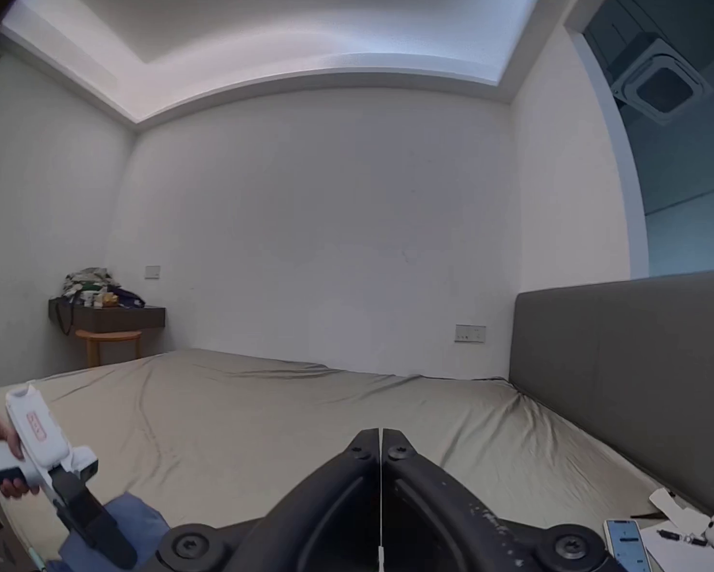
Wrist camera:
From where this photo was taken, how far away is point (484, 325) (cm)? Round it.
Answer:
139cm.
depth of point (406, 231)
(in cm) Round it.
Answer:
150cm.
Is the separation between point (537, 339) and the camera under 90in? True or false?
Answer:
True.
